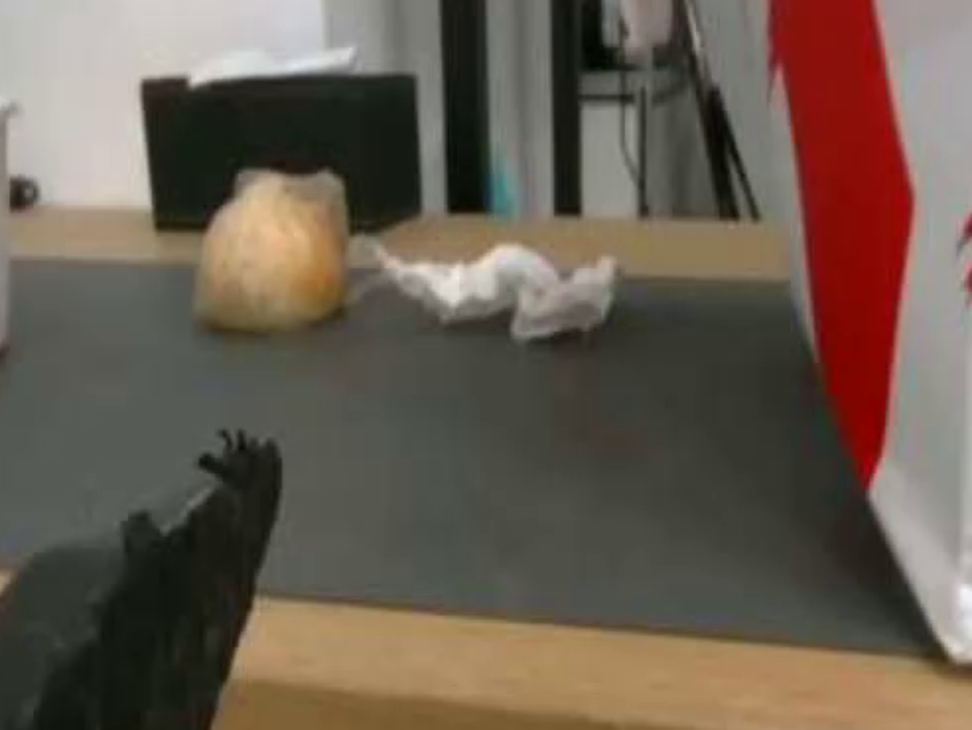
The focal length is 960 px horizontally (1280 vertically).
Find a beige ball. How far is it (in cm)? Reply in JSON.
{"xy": [269, 273], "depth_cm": 49.9}
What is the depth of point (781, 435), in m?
0.376
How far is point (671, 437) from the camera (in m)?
0.378
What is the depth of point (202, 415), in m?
0.413
